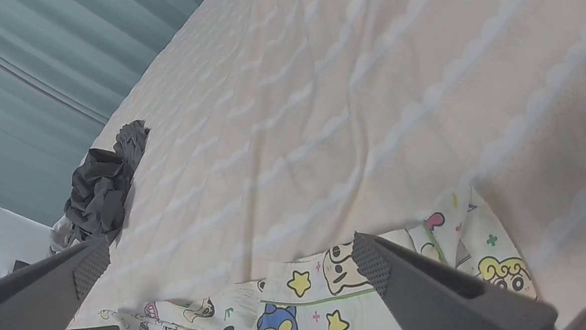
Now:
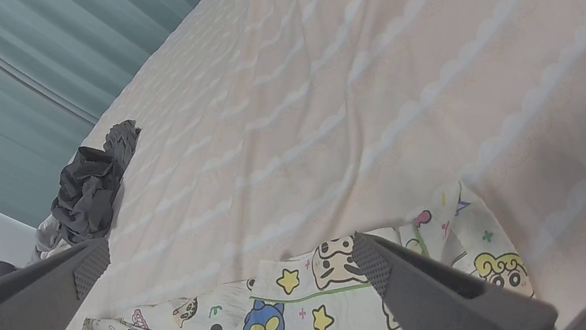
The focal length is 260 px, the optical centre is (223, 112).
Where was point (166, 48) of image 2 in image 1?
[172, 47]
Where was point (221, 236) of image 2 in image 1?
[230, 236]
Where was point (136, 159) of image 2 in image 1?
[146, 159]
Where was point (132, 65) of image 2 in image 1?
[141, 65]
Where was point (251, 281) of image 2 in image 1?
[261, 283]
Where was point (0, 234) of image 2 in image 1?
[15, 235]
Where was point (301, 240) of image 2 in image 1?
[307, 240]
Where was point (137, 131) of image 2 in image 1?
[146, 131]
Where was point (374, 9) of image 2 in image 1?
[376, 8]
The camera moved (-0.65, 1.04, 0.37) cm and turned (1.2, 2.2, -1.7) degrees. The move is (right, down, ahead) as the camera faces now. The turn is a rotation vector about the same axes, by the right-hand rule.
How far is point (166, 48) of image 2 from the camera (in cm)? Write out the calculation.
Same point in image 1: (172, 47)
Lens distortion: small
Corrected for the turn = (172, 47) rotated by (-1.2, -2.2, 1.7) degrees = (164, 51)
Shift in y = 51 - 48 = 3 px, too small to triangulate
Estimated depth ≈ 113.0 cm
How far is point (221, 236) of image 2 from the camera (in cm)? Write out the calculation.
Same point in image 1: (230, 236)
Lens distortion: too large to triangulate
Estimated depth ≈ 31.6 cm
